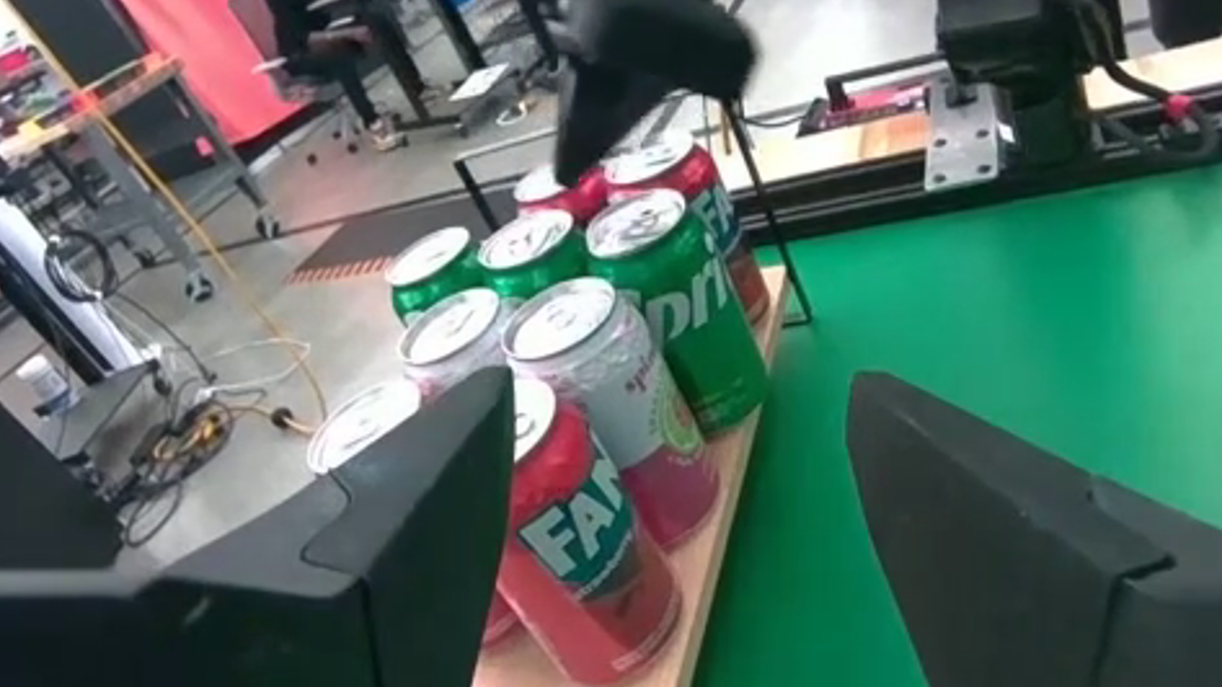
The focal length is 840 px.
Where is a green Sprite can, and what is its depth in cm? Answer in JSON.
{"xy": [435, 267], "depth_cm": 46.7}
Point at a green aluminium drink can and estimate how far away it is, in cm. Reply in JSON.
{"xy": [654, 254], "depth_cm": 39.2}
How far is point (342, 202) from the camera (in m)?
4.19
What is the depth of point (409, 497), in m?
0.07
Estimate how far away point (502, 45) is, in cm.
484.8
